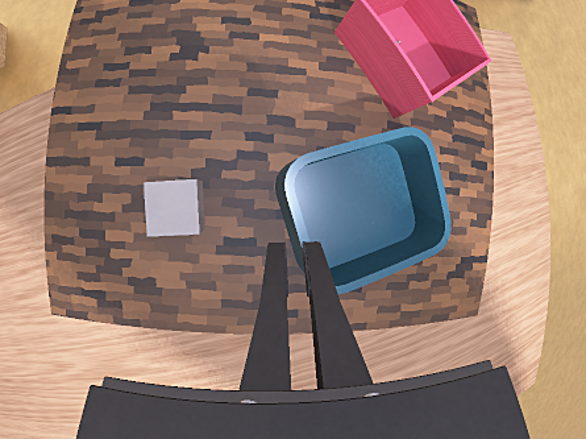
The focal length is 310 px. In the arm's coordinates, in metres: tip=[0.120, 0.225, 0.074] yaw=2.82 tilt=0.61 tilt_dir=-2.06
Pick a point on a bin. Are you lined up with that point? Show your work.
Bin: pixel (366, 204)
Spot straight below the gripper: (265, 220)
Gap right in the picture ≈ 0.097 m
Gap up in the picture ≈ 0.012 m
Picture right, in the arm's axes = (cos(yaw), sin(yaw)) = (cos(2.82), sin(2.82)) = (-0.949, 0.316)
Picture up, in the arm's axes = (-sin(yaw), cos(yaw)) = (-0.316, -0.949)
Move = gap right × picture right + gap up × picture up = 0.097 × (-0.949, 0.316) + 0.012 × (-0.316, -0.949) = (-0.096, 0.019) m
New position = tip + move = (0.120, 0.225) + (-0.096, 0.019) = (0.024, 0.244) m
Distance to move = √((-0.096)² + 0.019²) = 0.098 m
Lined up (within 0.02 m)? 0.098 ≥ 0.02, so no
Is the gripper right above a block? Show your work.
Block: pixel (174, 207)
Spot straight below the gripper: (265, 220)
Gap right in the picture ≈ -0.071 m
Gap up in the picture ≈ 0.015 m
Picture right, in the arm's axes = (cos(yaw), sin(yaw)) = (cos(2.82), sin(2.82)) = (-0.949, 0.316)
Picture up, in the arm's axes = (-sin(yaw), cos(yaw)) = (-0.316, -0.949)
Move = gap right × picture right + gap up × picture up = -0.071 × (-0.949, 0.316) + 0.015 × (-0.316, -0.949) = (0.063, -0.037) m
New position = tip + move = (0.120, 0.225) + (0.063, -0.037) = (0.183, 0.188) m
Distance to move = √(0.063² + (-0.037)²) = 0.073 m
Lined up (within 0.02 m)? 0.073 ≥ 0.02, so no
